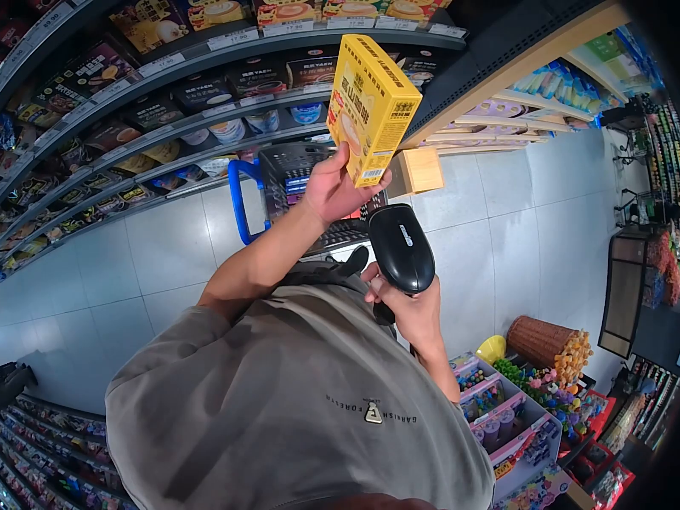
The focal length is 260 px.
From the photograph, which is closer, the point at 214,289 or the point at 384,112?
the point at 384,112

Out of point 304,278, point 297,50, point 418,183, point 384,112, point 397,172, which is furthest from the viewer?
point 397,172

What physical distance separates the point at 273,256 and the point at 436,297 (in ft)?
0.79

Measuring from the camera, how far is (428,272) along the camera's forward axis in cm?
27.5

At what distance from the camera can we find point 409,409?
23.8 centimetres

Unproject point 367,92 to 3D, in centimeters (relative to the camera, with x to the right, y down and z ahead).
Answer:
(3.3, -16.7, 23.1)

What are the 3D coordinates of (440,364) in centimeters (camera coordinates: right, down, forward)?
(14.5, 15.2, 32.5)

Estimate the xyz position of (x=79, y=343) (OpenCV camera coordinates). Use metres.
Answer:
(-1.889, 0.678, 1.104)

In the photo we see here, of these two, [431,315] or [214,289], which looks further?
[214,289]

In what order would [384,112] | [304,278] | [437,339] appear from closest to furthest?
[384,112] < [437,339] < [304,278]

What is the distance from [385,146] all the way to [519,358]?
7.060ft

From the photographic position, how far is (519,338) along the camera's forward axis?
1532mm

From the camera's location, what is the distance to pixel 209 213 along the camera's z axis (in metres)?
1.30

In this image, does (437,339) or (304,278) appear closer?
(437,339)

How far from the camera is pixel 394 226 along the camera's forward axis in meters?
0.28

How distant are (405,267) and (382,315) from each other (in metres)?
0.12

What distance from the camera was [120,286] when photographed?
1.19 meters

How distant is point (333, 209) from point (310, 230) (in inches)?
1.92

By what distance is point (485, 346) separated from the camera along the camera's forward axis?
169.0 cm

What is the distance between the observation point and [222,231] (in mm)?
1335

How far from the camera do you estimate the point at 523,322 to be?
5.157 ft

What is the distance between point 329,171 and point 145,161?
90.6 cm

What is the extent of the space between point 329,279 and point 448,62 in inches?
26.92
